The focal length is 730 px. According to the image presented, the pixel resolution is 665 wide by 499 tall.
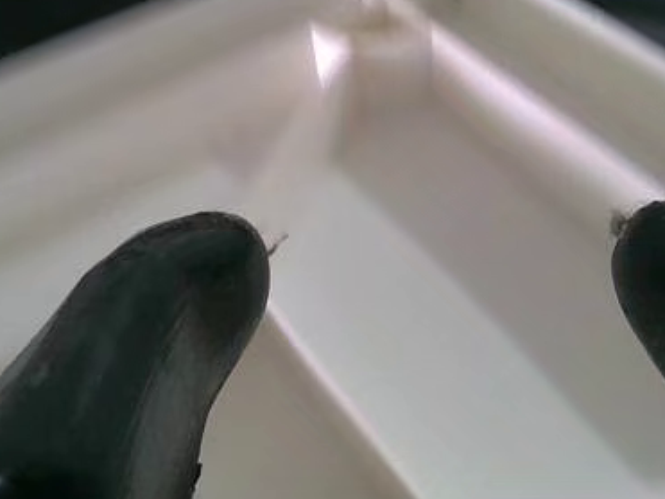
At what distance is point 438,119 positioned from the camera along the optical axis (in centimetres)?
29.8

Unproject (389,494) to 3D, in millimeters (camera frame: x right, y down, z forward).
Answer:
(16, 67, 205)

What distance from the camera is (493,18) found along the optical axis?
1.081ft

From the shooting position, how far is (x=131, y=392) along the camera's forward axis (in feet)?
0.210

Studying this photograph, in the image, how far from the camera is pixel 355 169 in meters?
0.280

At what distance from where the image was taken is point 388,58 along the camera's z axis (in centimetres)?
30.6

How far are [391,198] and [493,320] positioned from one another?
0.063 metres

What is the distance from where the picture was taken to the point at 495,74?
11.26 inches

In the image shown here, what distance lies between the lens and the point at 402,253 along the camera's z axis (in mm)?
250

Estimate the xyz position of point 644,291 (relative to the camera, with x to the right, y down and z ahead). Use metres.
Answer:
(0.040, 0.005, 0.092)

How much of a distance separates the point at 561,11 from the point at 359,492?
217 mm

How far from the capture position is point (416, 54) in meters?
0.306

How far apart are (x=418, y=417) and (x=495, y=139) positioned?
122mm

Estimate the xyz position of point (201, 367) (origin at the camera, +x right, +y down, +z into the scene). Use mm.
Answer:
(-14, 13, 82)

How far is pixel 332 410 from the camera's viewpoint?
22.0cm
